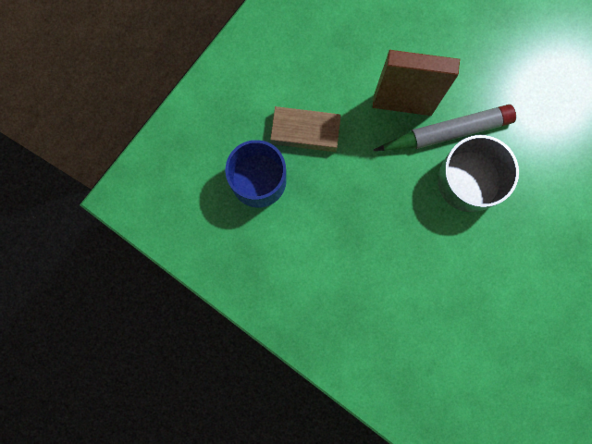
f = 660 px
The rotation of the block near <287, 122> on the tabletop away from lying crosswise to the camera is 7 degrees.
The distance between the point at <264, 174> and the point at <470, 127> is 19.5 cm.
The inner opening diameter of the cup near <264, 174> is 4.8 cm.
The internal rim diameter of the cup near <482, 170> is 5.9 cm.
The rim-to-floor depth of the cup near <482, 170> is 4.2 cm.
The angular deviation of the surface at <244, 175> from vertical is 90 degrees.
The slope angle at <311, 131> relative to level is 0 degrees.
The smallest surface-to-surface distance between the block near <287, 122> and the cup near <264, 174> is 1.0 cm.
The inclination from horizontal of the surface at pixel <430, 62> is 0 degrees.
